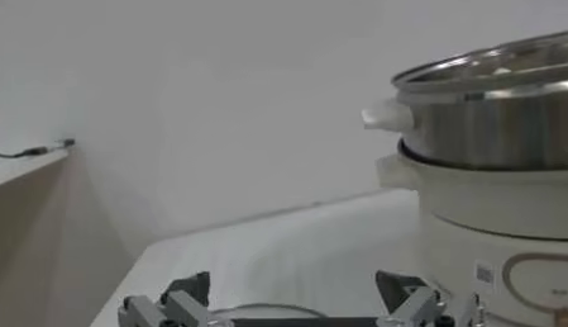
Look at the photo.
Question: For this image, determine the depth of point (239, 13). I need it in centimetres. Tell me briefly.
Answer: Roughly 70.5 cm.

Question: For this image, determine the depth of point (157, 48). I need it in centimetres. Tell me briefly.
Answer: Roughly 72.1 cm.

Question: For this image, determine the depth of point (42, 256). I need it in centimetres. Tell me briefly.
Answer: Roughly 81.2 cm.

